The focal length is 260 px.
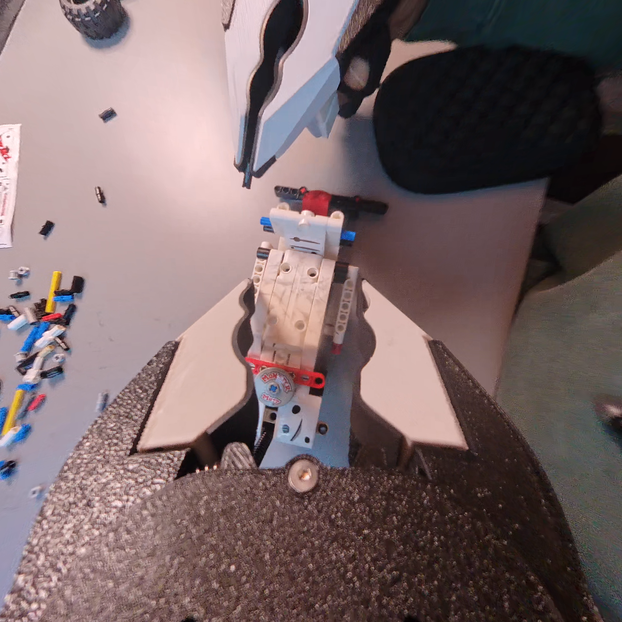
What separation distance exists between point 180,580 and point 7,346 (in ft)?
1.107

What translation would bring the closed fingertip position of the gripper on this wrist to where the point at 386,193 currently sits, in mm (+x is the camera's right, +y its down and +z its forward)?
(70, -95, 89)

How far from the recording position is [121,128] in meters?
0.267

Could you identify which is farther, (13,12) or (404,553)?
(13,12)

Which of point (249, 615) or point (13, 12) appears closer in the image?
point (249, 615)

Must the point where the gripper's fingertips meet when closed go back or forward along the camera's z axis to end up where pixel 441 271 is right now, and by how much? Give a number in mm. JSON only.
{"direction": "forward", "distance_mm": 78}

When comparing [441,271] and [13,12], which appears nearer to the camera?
[441,271]

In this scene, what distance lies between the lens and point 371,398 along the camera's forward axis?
73 mm

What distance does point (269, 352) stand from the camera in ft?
0.491

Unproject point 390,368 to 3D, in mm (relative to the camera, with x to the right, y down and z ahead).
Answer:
(25, 18, 82)

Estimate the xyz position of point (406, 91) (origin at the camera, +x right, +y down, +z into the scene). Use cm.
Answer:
(8.4, -19.3, 23.0)

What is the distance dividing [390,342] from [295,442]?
95 mm

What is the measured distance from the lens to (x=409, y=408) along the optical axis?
7.0 cm

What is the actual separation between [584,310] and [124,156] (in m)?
0.405

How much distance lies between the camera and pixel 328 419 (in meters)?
0.222

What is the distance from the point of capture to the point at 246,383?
7.7 cm

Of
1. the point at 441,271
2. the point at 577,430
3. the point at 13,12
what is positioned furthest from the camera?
the point at 13,12

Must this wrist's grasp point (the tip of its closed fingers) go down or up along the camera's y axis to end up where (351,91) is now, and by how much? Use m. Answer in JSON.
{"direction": "up", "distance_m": 0.117}

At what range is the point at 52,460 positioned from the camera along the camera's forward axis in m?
0.231

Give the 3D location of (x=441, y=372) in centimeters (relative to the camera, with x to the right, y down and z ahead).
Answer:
(4.0, 1.9, 8.1)

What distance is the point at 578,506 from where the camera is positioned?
0.137 m

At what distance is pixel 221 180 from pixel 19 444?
302 millimetres

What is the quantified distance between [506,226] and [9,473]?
0.487m

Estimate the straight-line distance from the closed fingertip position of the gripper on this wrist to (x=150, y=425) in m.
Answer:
0.105

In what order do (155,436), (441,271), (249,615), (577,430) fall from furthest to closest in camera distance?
1. (441,271)
2. (577,430)
3. (155,436)
4. (249,615)

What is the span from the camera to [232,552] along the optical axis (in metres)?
0.042

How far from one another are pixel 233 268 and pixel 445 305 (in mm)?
193
